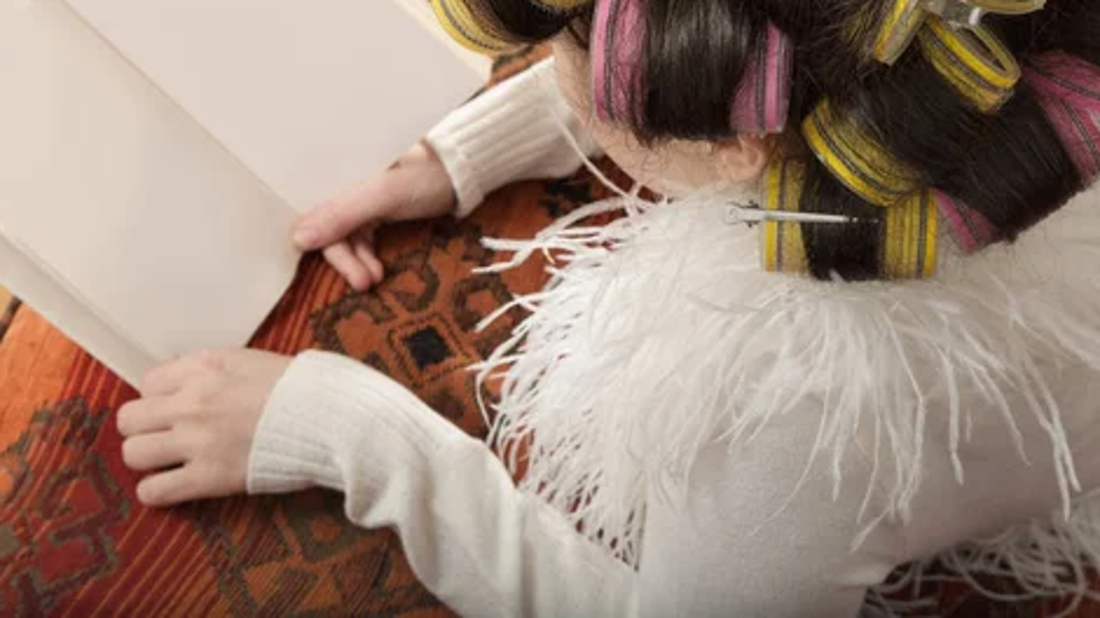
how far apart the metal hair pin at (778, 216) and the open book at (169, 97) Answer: roughly 35.8 centimetres
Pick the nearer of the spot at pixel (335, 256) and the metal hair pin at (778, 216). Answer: the metal hair pin at (778, 216)
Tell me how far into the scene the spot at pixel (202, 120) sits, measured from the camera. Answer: roughly 92.8 centimetres
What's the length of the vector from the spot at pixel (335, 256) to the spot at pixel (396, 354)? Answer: roughly 6.0 centimetres
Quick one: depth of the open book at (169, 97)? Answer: roughly 92.2 centimetres
